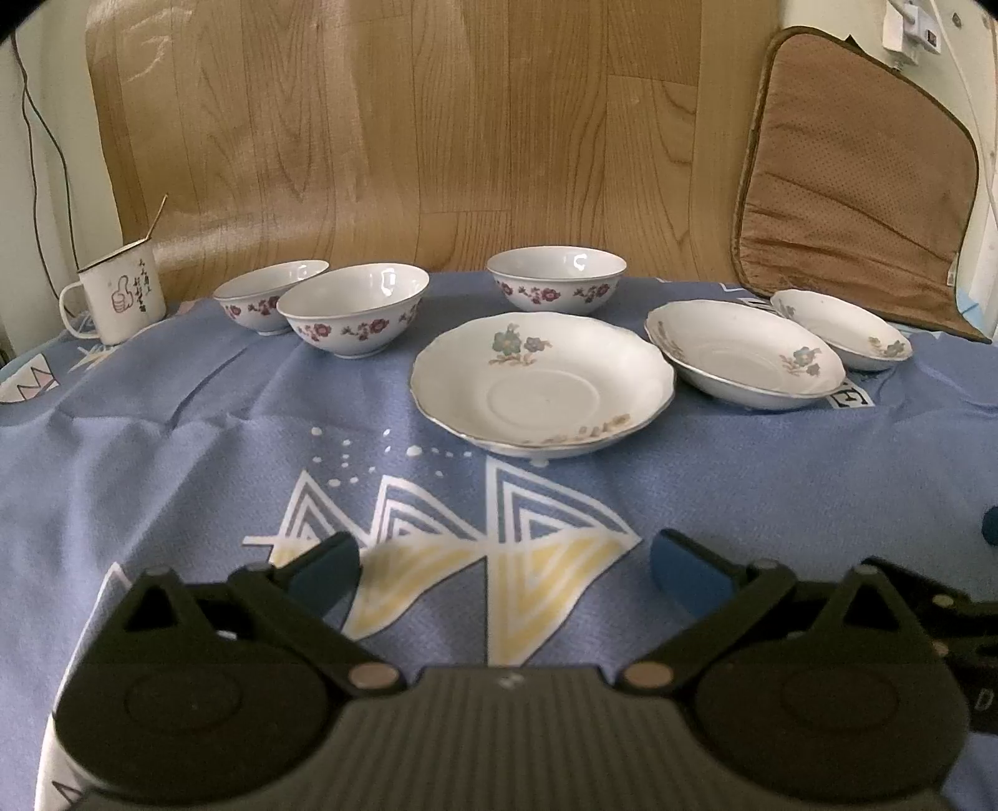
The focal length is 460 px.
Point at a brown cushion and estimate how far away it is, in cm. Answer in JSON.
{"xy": [857, 193], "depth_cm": 34.3}
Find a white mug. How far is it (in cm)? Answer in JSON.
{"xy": [126, 314], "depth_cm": 31.4}
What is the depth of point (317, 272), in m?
0.31
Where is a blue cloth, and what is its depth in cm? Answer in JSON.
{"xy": [203, 448], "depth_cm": 18.1}
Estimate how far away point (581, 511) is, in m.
0.16
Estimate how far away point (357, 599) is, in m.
0.13
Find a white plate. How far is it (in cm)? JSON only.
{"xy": [521, 384], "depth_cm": 22.0}
